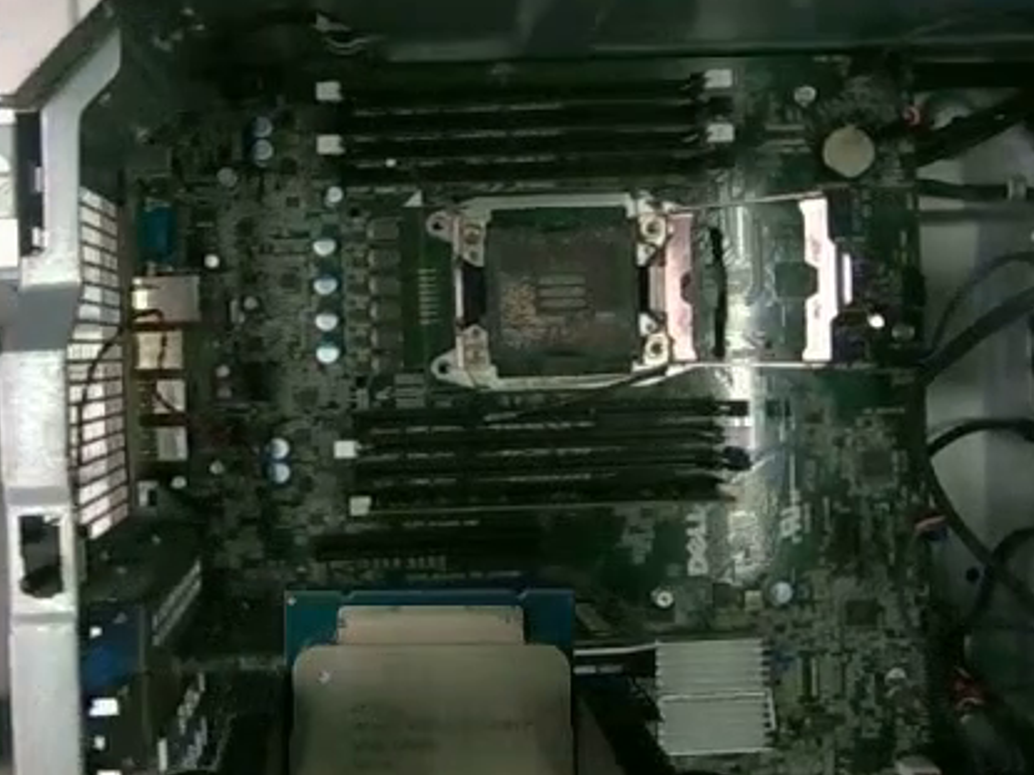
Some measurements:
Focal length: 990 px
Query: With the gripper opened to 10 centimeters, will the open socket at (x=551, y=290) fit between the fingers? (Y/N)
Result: Y
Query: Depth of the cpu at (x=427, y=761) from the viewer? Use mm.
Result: I'd estimate 145 millimeters.
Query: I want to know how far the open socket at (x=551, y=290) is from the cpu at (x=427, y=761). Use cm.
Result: I get 25.9 centimeters.
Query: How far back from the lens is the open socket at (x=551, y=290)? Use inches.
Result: Close to 15.1 inches.
